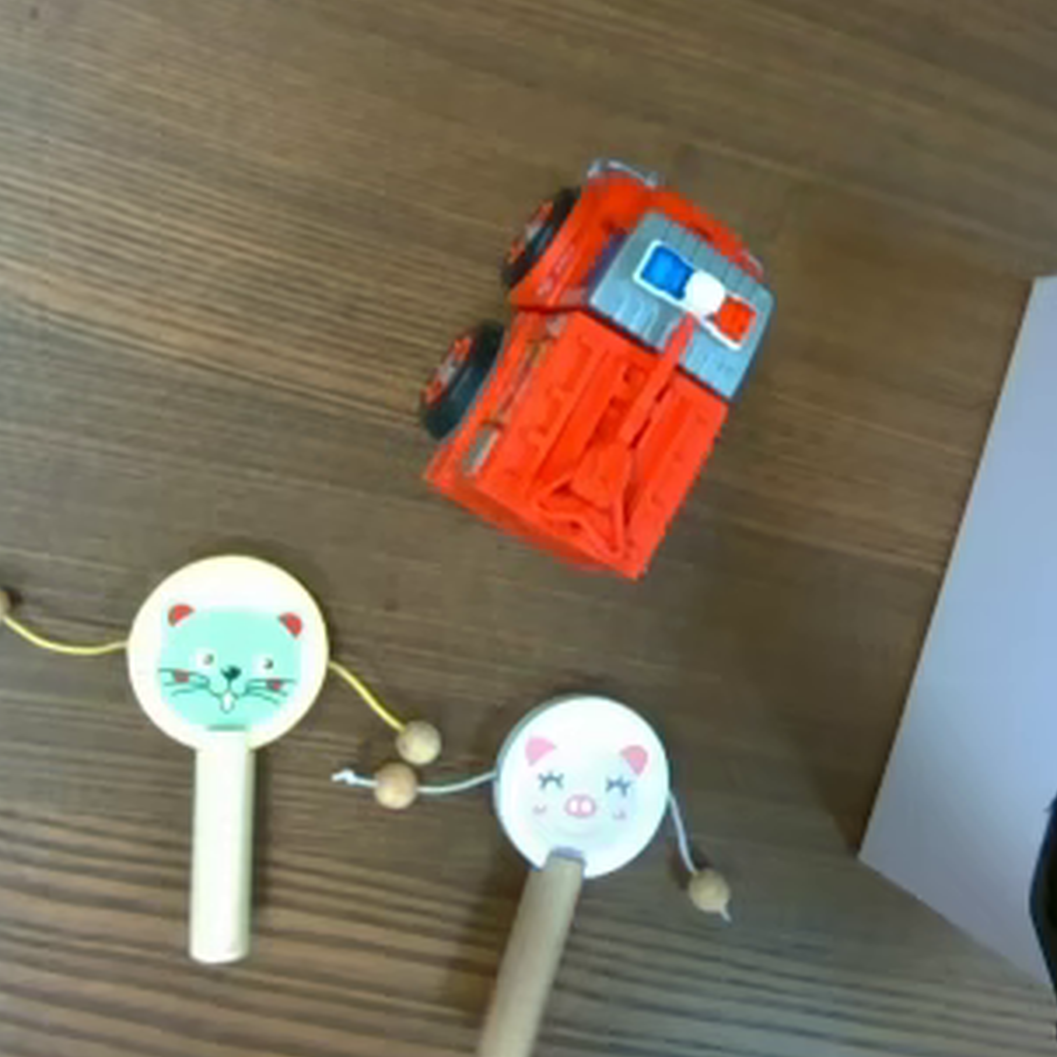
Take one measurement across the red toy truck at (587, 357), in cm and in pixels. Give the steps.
Actual span ≈ 5.6 cm
Endpoints: (511, 316), (717, 429)
Span in pixels = sqrt((717 - 511)^2 + (429 - 316)^2) = 235 px
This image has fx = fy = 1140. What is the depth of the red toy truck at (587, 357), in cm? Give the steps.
Depth = focal length * actual span / span in pixels = 1140 * 5.6 / 235 = 27.2 cm
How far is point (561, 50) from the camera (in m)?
0.320
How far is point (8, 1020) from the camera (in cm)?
28.9
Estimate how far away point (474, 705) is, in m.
0.317
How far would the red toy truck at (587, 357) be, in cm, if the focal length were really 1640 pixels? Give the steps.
Depth = focal length * actual span / span in pixels = 1640 * 5.6 / 235 = 39.1 cm
